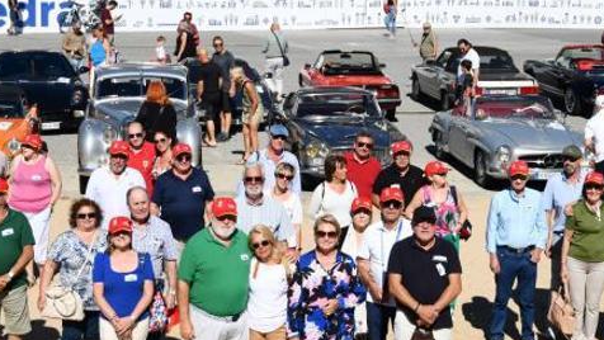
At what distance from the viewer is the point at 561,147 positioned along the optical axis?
62.6 feet

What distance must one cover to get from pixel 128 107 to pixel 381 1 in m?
23.6

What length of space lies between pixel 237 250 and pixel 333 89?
440 inches

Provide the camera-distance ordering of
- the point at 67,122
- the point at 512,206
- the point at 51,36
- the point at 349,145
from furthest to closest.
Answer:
the point at 51,36
the point at 67,122
the point at 349,145
the point at 512,206

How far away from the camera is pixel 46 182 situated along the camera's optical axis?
12655 millimetres

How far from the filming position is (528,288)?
11.7 meters

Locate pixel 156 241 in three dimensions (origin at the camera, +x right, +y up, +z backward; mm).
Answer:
(-1028, -508, -10113)

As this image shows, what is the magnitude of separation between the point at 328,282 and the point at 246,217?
172 cm

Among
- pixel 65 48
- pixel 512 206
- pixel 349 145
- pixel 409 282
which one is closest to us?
pixel 409 282

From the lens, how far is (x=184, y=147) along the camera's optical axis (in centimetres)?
1225

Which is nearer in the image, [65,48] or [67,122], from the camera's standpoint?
[67,122]

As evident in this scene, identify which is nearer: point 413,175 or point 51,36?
point 413,175

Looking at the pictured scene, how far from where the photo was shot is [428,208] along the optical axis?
32.3ft

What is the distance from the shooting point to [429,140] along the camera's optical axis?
23740mm

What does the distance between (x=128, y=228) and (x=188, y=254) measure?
1.46 feet

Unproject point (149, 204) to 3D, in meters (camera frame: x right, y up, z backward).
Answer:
(-1.09, -0.25, -10.18)

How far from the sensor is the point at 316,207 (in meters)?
12.0

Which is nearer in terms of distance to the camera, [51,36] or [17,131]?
[17,131]

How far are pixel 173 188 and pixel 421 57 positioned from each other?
2039 cm

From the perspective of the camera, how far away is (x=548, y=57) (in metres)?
36.0

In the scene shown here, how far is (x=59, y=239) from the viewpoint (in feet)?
33.2

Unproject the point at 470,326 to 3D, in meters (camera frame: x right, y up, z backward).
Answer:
(1.49, -1.39, -12.56)

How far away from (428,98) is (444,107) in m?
1.42
